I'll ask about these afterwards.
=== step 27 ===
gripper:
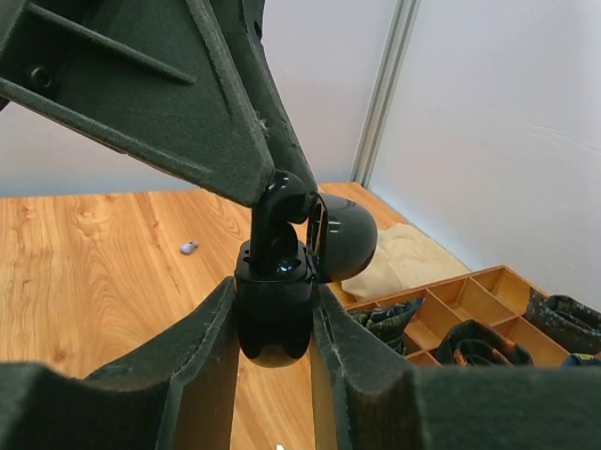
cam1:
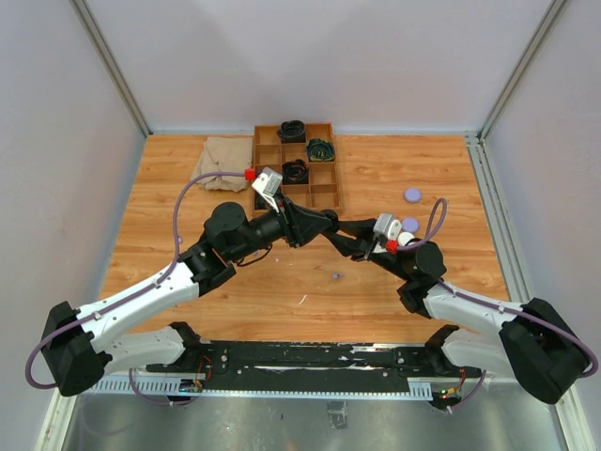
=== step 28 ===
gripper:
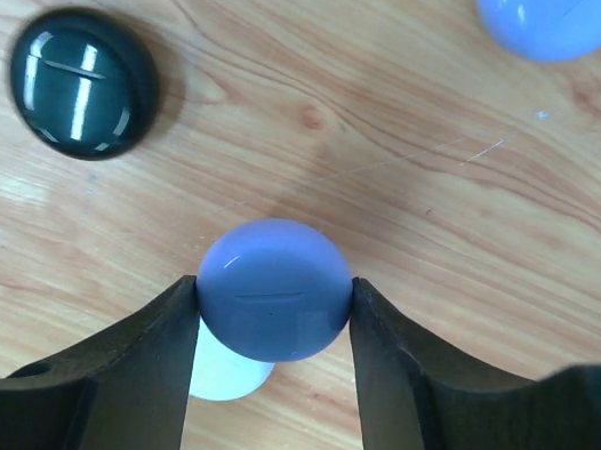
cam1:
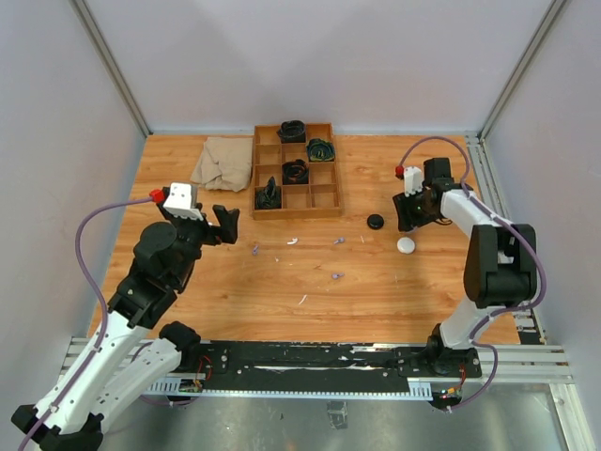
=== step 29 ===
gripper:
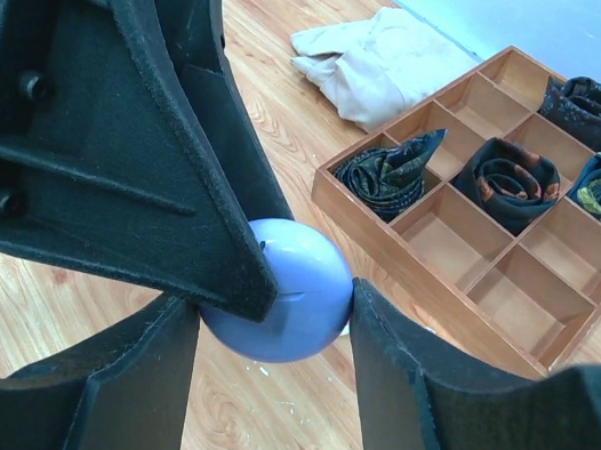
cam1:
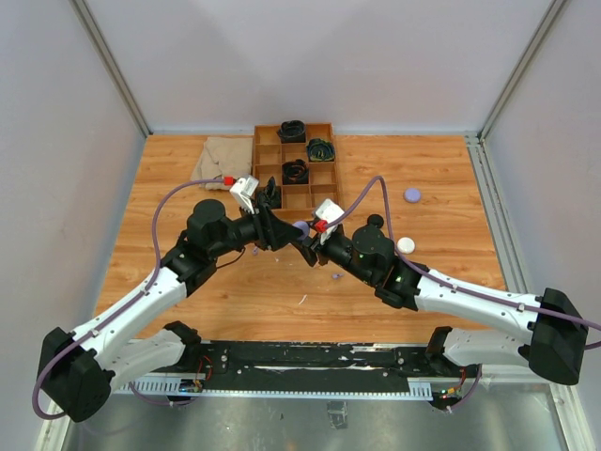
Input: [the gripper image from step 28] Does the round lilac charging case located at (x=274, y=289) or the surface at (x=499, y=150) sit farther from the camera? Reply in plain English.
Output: That would be the surface at (x=499, y=150).
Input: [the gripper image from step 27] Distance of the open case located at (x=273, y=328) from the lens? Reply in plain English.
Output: 11.1 centimeters, roughly.
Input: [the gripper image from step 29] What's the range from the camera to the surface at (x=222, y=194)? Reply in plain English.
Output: 11.7 centimeters or so.
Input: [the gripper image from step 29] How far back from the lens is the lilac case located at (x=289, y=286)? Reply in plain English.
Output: Somewhere near 12.6 centimeters.
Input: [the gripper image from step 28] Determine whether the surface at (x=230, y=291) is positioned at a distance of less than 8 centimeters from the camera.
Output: No
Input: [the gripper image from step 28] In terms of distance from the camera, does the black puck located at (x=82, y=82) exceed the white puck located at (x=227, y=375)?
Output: No
